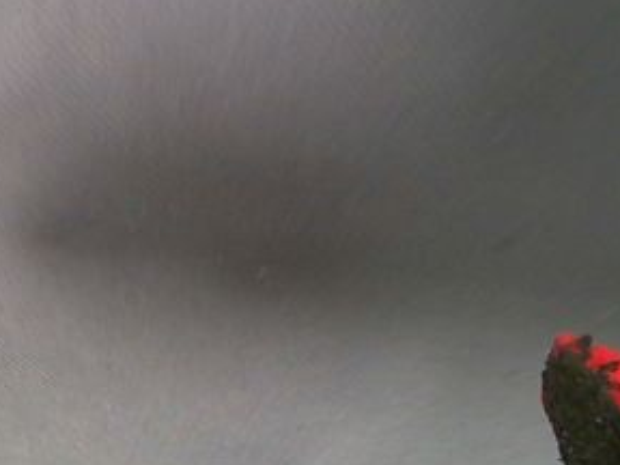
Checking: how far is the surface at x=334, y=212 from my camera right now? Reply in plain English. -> The depth of the surface at x=334, y=212 is 5.0 inches.
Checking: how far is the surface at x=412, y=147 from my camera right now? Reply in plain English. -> The depth of the surface at x=412, y=147 is 4.7 inches.
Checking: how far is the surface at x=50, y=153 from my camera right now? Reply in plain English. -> The depth of the surface at x=50, y=153 is 4.6 inches.
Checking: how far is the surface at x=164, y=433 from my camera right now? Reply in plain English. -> The depth of the surface at x=164, y=433 is 6.6 inches.
